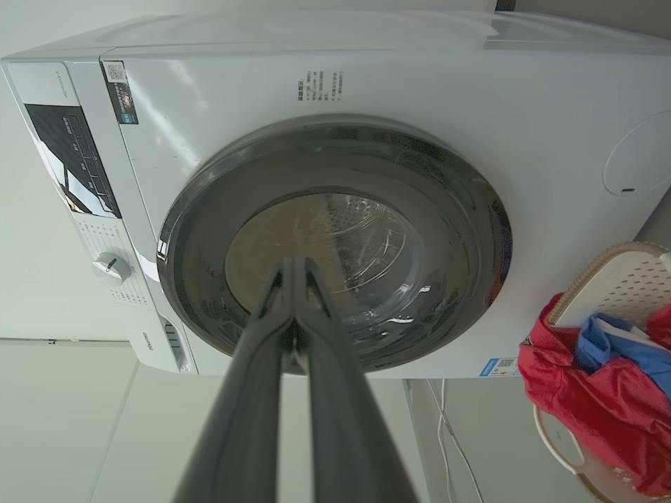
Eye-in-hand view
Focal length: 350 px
distance between the surface at x=616, y=395 and the surface at x=58, y=383: 1870 millimeters
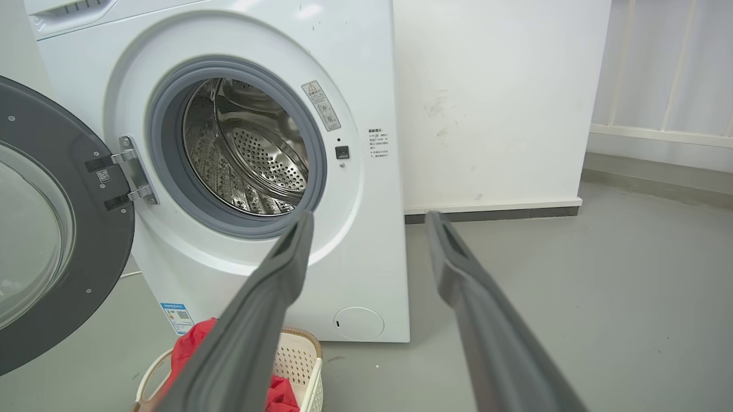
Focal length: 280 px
distance between the surface at x=429, y=80 and the surface at x=275, y=77: 660 millimeters
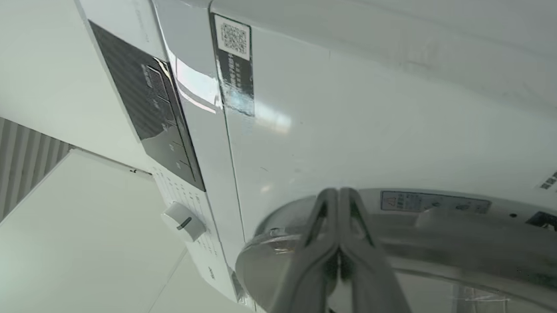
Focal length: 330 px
distance between the surface at x=26, y=299 and the surface at x=261, y=137: 1642 millimeters
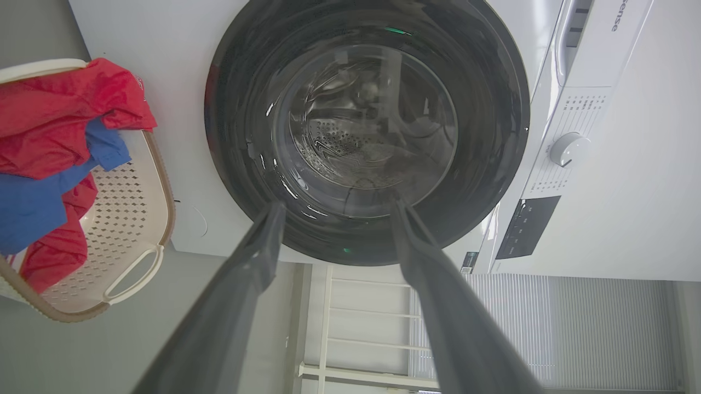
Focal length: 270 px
distance between the surface at x=312, y=377 and the surface at x=419, y=261: 2589 millimeters
